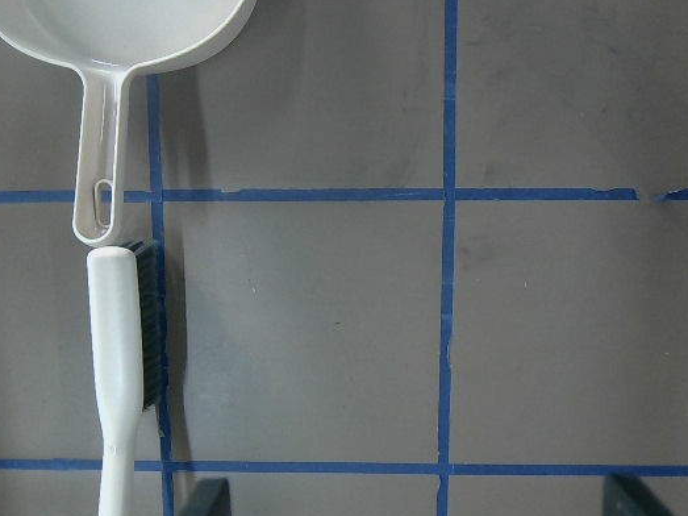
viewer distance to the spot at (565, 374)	510 mm.
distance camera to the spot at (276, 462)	539 mm.
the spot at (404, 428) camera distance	526 mm.
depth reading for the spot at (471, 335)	512 mm.
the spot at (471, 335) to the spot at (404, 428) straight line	101 mm.
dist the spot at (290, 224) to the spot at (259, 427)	181 mm.
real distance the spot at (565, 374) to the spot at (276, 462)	263 mm.
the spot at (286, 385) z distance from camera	530 mm.
